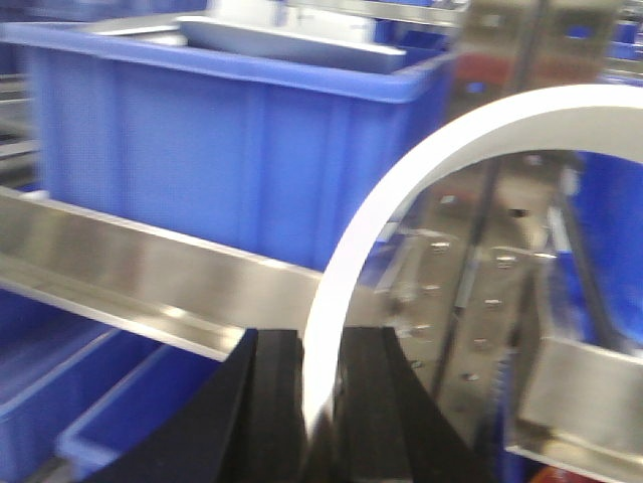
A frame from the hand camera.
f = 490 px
Can you see the large blue bin? (yes/no)

yes

Tell me which of the spot at pixel 364,22 and the spot at pixel 286,395 is more distant from the lens.

the spot at pixel 364,22

